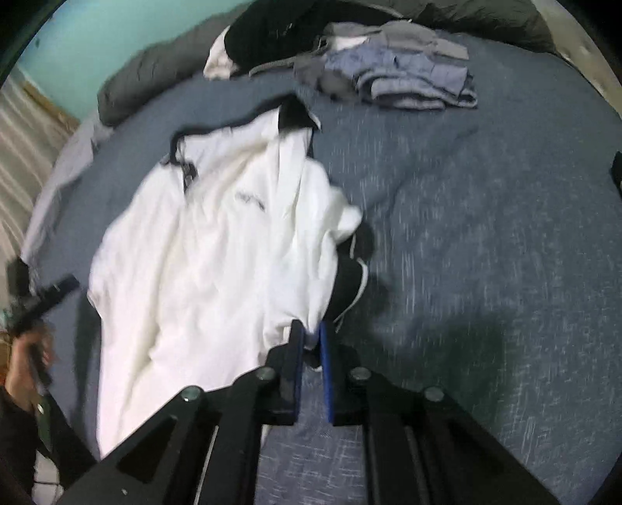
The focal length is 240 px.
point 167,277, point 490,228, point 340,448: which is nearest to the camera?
point 340,448

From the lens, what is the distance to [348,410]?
6.2cm

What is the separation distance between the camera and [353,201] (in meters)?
0.23

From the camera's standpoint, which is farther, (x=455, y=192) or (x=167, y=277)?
(x=167, y=277)

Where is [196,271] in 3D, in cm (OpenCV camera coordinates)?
(-12.0, 0.7, 23.3)

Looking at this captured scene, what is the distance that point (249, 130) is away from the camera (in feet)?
1.03

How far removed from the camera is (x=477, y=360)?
0.14 meters

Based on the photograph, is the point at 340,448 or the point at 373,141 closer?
the point at 340,448

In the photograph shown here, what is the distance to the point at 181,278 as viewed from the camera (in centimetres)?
23.6

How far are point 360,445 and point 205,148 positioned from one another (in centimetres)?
42.9

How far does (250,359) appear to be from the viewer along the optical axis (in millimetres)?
183

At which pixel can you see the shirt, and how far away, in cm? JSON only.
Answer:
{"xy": [217, 252], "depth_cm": 23.1}

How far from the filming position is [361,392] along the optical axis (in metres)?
0.07

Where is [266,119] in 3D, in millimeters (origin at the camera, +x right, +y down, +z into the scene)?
(-66, -218, 306)

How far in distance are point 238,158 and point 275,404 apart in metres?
0.29

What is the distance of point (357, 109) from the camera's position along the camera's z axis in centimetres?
27.9

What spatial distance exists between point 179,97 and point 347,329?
833 mm

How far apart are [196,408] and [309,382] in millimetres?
140
